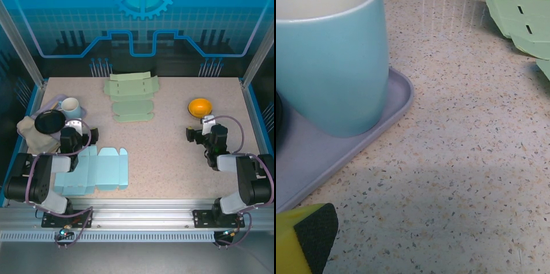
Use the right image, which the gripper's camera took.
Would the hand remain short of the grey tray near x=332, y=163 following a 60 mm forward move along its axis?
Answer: yes
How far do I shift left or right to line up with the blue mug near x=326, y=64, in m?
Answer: 0.06 m to the left
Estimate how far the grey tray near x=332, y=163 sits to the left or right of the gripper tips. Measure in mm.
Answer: 86 mm to the left
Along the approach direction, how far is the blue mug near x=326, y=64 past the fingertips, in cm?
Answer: 6 cm
